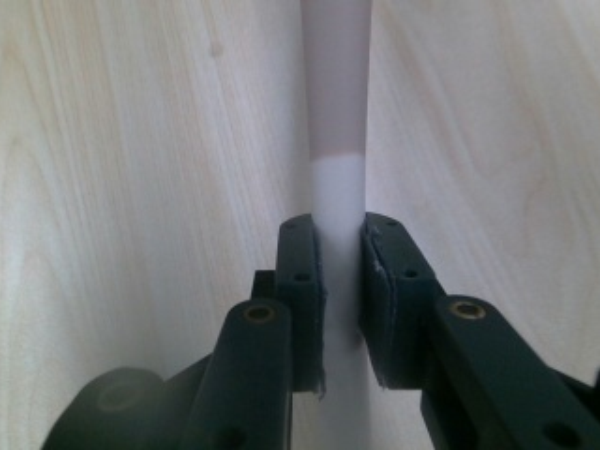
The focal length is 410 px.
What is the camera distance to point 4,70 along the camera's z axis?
0.518 ft

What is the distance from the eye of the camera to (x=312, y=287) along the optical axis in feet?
0.246

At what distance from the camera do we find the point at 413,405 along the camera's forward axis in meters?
0.128

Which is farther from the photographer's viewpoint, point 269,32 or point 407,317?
point 269,32

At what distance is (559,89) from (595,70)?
0.058ft

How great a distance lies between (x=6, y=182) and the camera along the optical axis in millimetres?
147

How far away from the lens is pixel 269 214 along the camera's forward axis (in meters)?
0.144

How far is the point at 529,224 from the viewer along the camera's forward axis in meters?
0.144

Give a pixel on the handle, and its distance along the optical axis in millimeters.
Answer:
(338, 205), 96 millimeters

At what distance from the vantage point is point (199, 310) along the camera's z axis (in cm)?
13.6

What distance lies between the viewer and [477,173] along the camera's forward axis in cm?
14.8

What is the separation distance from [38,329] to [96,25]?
0.119 m

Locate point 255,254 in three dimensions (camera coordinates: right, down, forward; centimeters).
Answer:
(-1.5, 1.0, 14.1)

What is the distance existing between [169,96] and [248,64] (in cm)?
3.3

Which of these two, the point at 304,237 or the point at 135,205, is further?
the point at 135,205

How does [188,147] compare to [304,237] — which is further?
[188,147]

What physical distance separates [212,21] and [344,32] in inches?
3.98

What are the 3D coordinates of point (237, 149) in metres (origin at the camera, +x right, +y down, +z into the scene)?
(-0.023, -0.028, 0.150)
